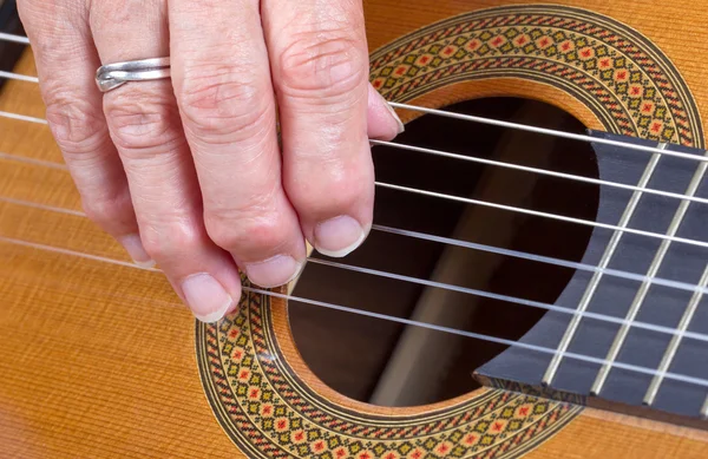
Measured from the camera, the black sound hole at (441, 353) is 11.3 in away.
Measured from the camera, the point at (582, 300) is 9.5 in away.
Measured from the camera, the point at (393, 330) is 11.7 in away.
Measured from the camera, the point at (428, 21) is 10.8 in away.
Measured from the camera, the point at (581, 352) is 9.4 in away.
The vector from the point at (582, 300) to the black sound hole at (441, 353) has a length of 2.1 in.
